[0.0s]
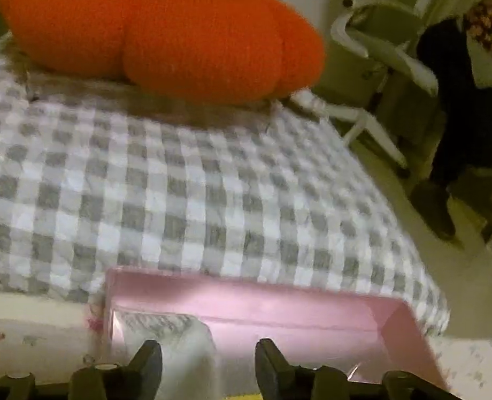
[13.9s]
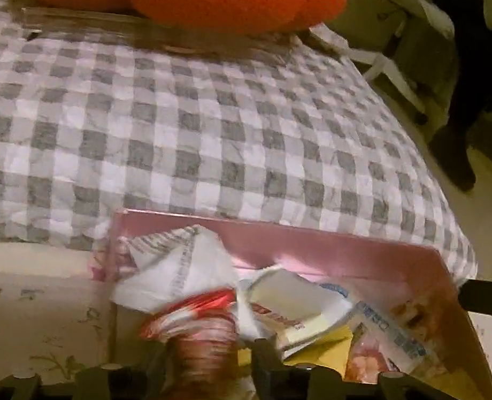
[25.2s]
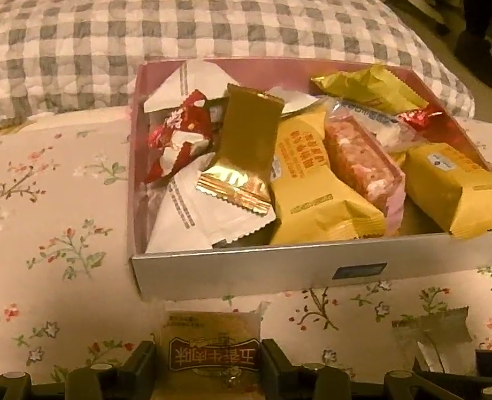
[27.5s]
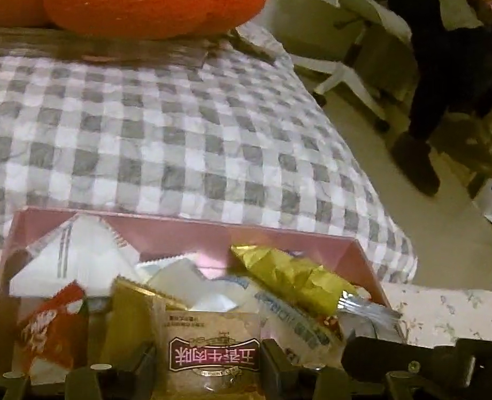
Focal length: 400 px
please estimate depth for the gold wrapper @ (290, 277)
roughly 0.8 feet
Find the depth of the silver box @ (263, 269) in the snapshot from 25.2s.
roughly 0.7 feet
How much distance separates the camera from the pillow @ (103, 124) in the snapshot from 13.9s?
roughly 0.8 feet
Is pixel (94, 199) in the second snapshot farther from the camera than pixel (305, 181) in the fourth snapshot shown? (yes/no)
no
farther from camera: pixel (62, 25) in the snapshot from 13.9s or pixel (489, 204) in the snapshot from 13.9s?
pixel (489, 204) in the snapshot from 13.9s
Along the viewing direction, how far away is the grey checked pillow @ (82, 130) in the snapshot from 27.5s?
roughly 0.8 feet
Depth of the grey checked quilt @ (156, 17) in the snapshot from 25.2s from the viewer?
roughly 1.1 feet
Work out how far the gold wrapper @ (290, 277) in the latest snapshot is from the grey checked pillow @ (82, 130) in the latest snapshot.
roughly 0.6 feet
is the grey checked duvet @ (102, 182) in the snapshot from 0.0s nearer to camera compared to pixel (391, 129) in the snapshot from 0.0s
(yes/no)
yes
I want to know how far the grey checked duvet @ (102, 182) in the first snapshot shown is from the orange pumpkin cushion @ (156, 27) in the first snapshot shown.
roughly 0.4 feet
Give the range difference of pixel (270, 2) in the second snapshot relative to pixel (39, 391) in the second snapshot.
roughly 0.7 feet
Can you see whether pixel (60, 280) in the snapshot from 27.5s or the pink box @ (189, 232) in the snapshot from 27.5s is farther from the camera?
the pink box @ (189, 232) in the snapshot from 27.5s
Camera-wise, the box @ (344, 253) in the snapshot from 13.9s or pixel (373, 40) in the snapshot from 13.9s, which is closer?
the box @ (344, 253) in the snapshot from 13.9s
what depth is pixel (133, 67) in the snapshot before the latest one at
roughly 1.1 feet
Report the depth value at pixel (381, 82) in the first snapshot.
roughly 5.7 feet
